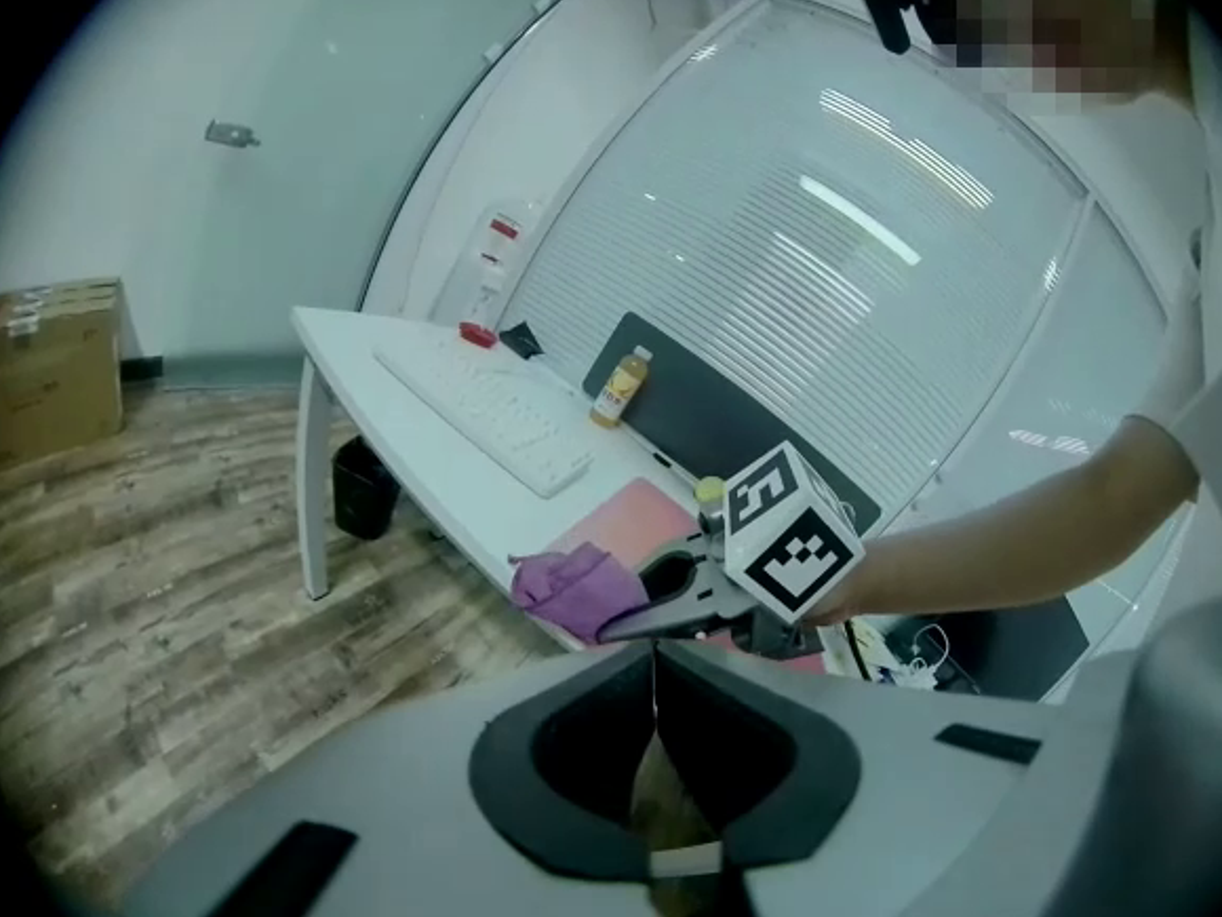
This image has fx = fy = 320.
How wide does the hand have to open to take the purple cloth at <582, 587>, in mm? 66 mm
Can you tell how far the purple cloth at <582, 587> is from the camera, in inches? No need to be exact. 9 in
